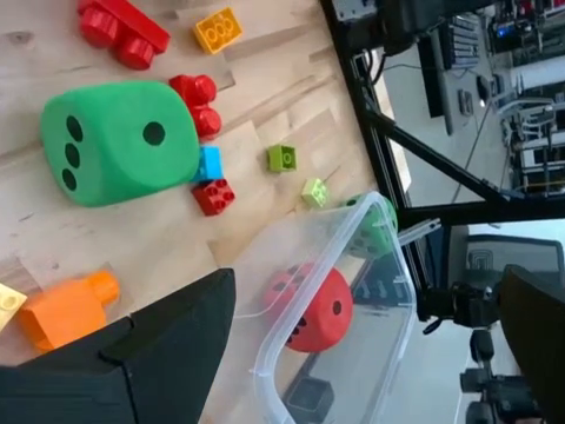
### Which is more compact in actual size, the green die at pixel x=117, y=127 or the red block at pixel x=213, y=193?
the red block

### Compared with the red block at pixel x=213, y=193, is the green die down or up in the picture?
up

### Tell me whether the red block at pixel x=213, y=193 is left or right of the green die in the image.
right

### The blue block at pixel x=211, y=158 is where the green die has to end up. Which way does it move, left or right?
right

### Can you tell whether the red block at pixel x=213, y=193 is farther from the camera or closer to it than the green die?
farther

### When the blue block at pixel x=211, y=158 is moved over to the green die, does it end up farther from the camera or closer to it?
closer

